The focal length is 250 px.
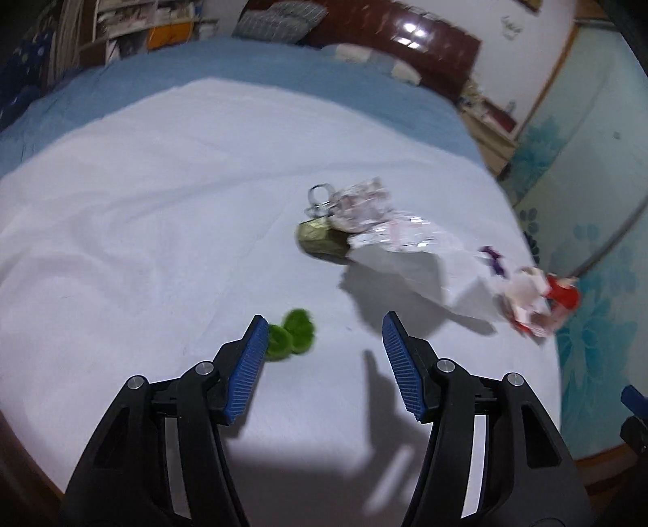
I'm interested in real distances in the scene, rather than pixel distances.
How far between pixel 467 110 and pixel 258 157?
5.937 feet

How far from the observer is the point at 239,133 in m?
0.278

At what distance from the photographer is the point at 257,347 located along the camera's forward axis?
0.334ft

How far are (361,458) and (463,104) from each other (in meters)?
2.036

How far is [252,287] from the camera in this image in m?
0.152

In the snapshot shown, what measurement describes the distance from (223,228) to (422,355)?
0.156 m

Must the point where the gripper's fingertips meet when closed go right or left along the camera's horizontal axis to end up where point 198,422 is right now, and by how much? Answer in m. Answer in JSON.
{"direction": "left", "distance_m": 0.033}

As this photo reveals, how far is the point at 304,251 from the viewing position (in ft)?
0.596

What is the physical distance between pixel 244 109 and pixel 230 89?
0.130 meters

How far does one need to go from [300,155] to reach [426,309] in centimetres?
21.7

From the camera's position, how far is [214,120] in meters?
0.289

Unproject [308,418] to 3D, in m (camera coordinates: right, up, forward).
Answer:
(-0.008, -0.081, 0.109)

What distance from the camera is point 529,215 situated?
1.123 m

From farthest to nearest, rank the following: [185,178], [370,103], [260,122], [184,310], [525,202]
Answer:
[525,202] > [370,103] > [260,122] > [185,178] > [184,310]

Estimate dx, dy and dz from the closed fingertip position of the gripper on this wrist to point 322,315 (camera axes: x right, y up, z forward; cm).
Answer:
(-0.1, 0.1, 2.2)

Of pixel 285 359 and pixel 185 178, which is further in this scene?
pixel 185 178

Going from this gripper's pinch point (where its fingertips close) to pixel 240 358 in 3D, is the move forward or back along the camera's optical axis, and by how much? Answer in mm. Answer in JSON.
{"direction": "back", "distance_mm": 48}

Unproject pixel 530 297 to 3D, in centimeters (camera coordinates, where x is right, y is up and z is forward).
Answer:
(21.5, -3.9, 19.1)

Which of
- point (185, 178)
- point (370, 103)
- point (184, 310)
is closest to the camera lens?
point (184, 310)

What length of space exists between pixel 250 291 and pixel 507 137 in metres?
2.039

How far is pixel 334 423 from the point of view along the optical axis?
11.0 centimetres

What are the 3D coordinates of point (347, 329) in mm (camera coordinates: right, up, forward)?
(15, -43, 151)

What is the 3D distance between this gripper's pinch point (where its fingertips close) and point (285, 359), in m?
0.029

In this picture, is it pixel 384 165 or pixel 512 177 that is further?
pixel 512 177

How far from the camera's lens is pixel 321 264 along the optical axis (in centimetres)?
17.9

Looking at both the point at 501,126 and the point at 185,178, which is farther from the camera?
the point at 501,126

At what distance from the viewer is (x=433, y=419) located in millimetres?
61
